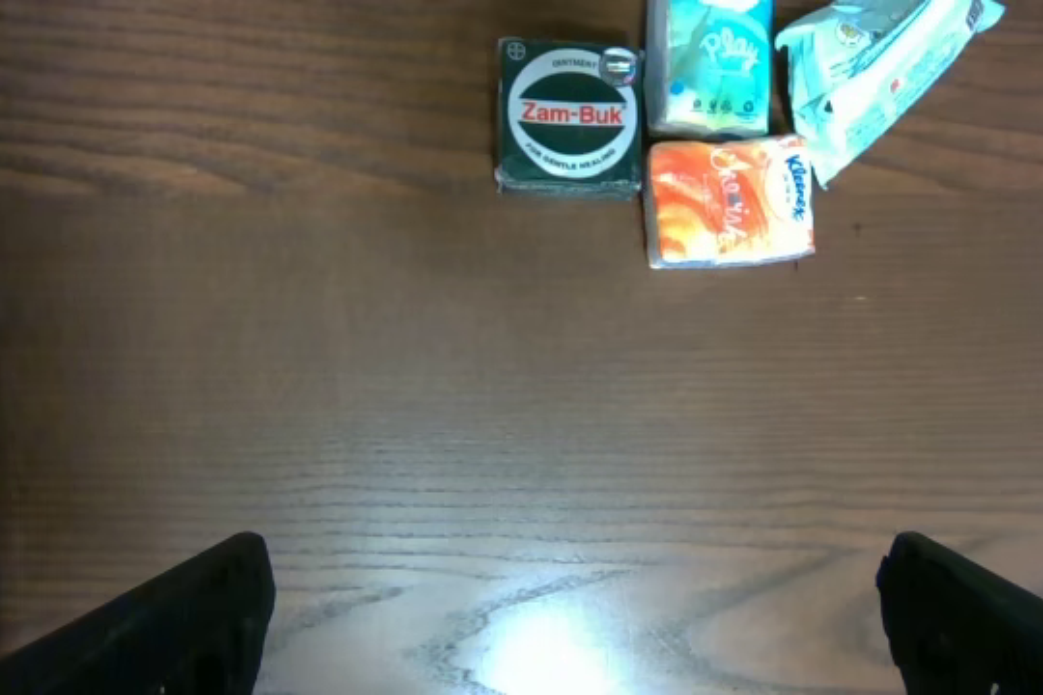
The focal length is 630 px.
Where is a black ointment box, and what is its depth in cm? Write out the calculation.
Pixel: (570, 95)
Edge pixels: (569, 195), (571, 43)
Size in pixels = √((571 - 569)² + (195 - 43)²) = 152 px
Physical size ≈ 6.6 cm
Distance = focal length × physical size / size in pixels = 630 × 6.6 / 152 = 27.4 cm
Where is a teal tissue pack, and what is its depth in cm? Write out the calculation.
Pixel: (707, 47)
Edge pixels: (648, 69), (771, 69)
Size in pixels = 771 - 648 = 123 px
Physical size ≈ 5.3 cm
Distance = focal length × physical size / size in pixels = 630 × 5.3 / 123 = 27.1 cm
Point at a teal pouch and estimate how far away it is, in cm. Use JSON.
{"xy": [873, 49], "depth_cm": 26.6}
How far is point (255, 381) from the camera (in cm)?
27.9
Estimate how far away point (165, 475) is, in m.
0.276
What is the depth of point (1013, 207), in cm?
32.4
